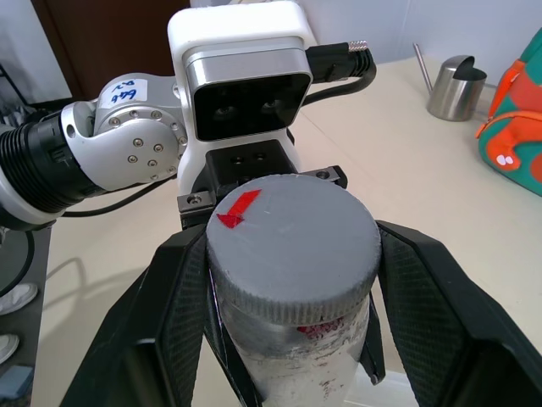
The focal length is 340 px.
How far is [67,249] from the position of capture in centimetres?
36.9

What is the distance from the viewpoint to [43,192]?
0.198 m

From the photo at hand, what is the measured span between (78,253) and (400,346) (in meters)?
0.369

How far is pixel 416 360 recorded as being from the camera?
0.074 metres

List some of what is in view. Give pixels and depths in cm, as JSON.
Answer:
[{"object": "grey ribbed lid", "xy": [291, 247], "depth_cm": 8.8}]

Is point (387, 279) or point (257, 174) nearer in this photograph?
point (387, 279)

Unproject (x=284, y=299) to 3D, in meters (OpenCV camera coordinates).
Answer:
(0.004, 0.022, 0.077)

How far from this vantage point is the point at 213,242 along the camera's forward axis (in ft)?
0.295

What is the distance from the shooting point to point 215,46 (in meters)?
0.104

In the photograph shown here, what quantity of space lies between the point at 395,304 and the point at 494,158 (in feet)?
1.559

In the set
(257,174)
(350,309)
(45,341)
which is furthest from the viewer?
(45,341)

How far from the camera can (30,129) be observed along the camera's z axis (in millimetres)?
190

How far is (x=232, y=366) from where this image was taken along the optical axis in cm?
10.3

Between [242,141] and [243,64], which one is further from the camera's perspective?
[242,141]

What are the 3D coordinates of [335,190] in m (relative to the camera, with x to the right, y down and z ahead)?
(0.023, -0.004, 0.107)

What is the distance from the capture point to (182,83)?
0.118 meters

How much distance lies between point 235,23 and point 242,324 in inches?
3.50

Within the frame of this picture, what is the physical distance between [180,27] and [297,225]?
6.9 cm
